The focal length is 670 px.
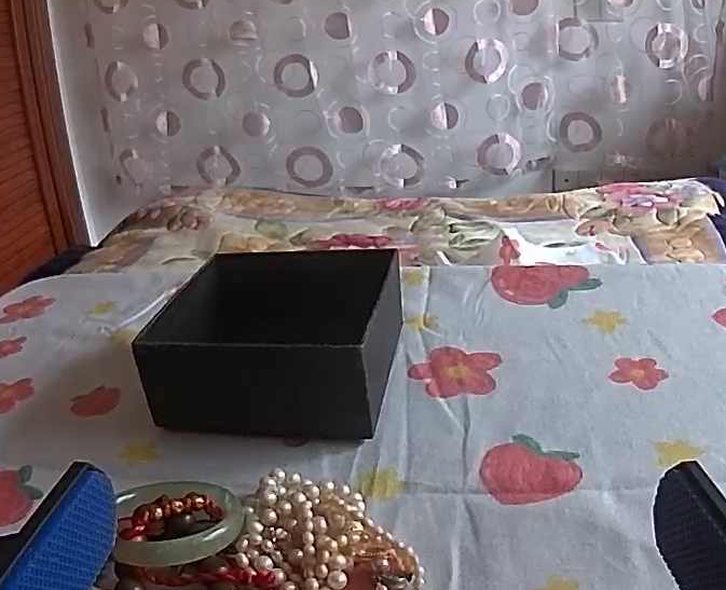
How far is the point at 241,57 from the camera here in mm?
2139

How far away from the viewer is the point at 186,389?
0.344 m

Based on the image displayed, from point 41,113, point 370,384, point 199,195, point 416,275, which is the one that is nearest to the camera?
point 370,384

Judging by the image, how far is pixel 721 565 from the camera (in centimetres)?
7.8

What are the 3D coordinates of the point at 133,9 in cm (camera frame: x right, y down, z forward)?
(-81.7, -100.2, 209.4)

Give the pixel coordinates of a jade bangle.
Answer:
[179,521]

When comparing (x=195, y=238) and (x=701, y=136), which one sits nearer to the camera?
(x=195, y=238)

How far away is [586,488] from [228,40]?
2141mm

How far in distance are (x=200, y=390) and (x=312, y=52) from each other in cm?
196.6

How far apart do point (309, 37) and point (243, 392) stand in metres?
1.976

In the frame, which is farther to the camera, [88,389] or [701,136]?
[701,136]

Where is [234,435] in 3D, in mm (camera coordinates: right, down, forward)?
(-71, 77, 355)

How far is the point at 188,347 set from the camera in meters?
0.332

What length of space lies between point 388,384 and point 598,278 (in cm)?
20.2

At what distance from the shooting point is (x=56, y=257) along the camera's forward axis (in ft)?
4.520

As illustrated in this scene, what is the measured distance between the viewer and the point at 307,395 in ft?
1.081

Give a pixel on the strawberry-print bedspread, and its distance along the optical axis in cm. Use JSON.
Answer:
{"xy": [605, 422], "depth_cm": 32.9}

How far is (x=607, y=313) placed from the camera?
17.14 inches

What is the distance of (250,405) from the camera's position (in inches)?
13.36

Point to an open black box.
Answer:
(271, 341)
